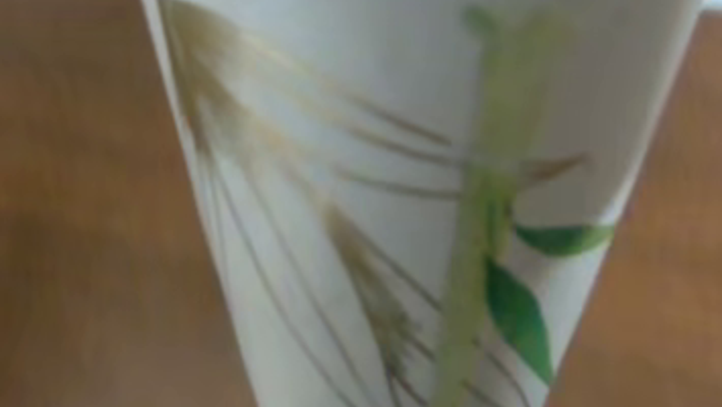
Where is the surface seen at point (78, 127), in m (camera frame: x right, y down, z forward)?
(-0.141, -0.038, 0.331)

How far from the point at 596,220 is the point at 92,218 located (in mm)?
225

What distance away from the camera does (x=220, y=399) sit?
276mm

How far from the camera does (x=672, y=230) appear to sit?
25.1 centimetres

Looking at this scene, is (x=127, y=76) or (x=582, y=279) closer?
(x=582, y=279)

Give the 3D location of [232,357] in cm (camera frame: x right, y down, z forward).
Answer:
(-5.3, 6.3, 28.0)

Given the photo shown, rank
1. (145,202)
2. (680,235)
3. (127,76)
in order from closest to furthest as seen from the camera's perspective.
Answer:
(680,235), (145,202), (127,76)

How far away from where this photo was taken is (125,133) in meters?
0.323

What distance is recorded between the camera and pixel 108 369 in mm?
292

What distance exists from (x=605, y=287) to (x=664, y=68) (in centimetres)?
9.1

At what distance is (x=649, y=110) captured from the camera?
256 millimetres

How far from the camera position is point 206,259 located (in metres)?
0.295

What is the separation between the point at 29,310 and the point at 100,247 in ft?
0.140

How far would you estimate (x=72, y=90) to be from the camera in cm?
33.9

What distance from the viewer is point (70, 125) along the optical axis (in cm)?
33.3

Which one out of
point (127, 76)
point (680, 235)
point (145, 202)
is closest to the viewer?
point (680, 235)

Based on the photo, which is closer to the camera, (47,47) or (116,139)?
(116,139)

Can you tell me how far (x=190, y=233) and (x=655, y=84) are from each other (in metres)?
0.207

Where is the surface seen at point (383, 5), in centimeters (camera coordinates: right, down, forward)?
(0.6, -5.6, 18.2)

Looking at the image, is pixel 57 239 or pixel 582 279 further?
pixel 57 239

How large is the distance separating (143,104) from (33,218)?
0.247 feet

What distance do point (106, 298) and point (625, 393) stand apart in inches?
8.63

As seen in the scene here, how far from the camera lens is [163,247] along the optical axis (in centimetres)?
30.1
